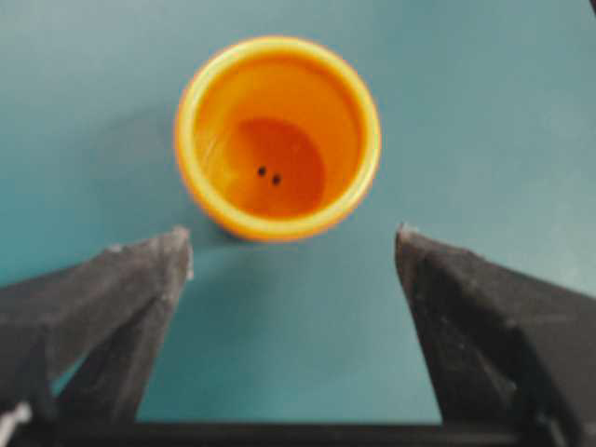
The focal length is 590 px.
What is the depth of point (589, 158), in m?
0.235
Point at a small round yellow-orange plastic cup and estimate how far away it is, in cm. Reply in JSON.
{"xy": [277, 129], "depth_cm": 21.2}
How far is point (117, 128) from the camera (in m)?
0.212
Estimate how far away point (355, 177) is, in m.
0.172
